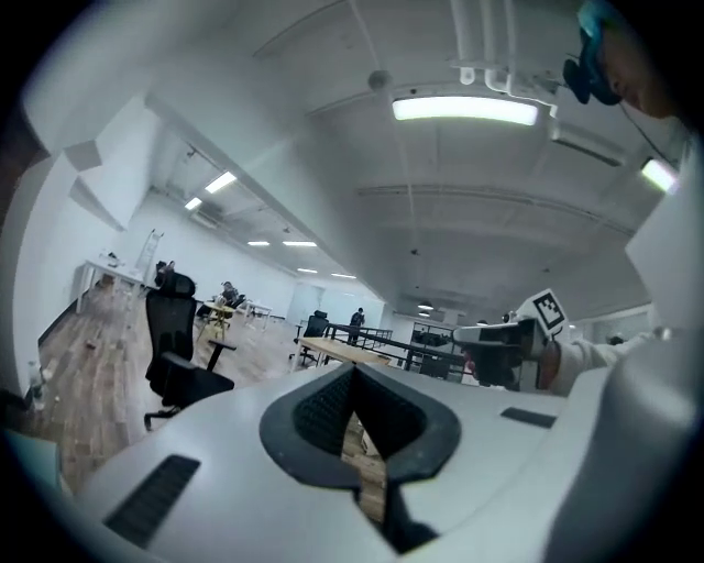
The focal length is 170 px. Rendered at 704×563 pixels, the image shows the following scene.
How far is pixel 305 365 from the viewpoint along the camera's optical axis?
10.690 ft

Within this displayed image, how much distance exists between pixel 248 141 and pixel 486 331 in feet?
6.755

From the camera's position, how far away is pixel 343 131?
187.7 centimetres

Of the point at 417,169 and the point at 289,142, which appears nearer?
the point at 289,142

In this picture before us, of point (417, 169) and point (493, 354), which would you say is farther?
point (417, 169)

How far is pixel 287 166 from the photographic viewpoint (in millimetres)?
1628

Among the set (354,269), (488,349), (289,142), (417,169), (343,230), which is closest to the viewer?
(488,349)

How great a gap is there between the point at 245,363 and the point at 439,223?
15.457 ft

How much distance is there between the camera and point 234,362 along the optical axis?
7.621 feet

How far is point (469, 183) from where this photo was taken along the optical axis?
2102mm

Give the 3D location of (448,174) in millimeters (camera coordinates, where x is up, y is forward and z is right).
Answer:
(1654, 2103, 1483)

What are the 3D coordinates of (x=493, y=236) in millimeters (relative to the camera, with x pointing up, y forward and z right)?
(1001, 3035, 3185)

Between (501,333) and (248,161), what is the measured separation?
200.1 cm

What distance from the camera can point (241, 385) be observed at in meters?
1.765

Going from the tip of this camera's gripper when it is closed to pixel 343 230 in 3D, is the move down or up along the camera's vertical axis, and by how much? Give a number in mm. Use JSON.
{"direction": "up", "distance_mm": 979}

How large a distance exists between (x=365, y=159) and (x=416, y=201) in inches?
49.12

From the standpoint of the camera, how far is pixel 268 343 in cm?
406.3

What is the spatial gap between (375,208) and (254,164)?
2623 millimetres

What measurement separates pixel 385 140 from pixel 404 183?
842mm

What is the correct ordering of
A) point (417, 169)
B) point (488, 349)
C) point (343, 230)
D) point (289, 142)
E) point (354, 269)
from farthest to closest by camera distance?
point (354, 269), point (343, 230), point (417, 169), point (289, 142), point (488, 349)

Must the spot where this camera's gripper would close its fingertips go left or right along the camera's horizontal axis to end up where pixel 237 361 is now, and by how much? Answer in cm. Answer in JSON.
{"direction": "left", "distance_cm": 200.0}

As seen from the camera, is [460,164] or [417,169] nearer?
[460,164]

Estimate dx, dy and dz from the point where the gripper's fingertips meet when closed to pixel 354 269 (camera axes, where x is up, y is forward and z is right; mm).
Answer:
(300, 3509, 52)

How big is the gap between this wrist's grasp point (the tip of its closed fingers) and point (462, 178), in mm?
3085

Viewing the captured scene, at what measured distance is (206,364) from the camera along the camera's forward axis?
183.7 centimetres

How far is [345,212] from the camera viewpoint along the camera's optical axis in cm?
286.9

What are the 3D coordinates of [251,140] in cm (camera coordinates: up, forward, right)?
(135.3, 116.4, -96.2)
